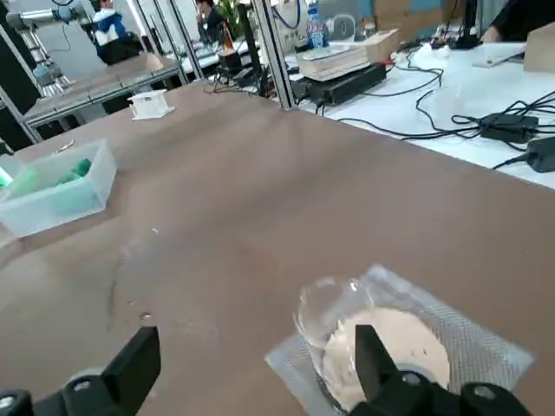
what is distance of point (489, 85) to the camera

around 874 mm

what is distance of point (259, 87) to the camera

around 1383 mm

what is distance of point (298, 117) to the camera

around 1033 mm

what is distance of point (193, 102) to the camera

around 1596 mm

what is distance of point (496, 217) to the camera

around 473 mm

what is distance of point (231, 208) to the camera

around 696 mm

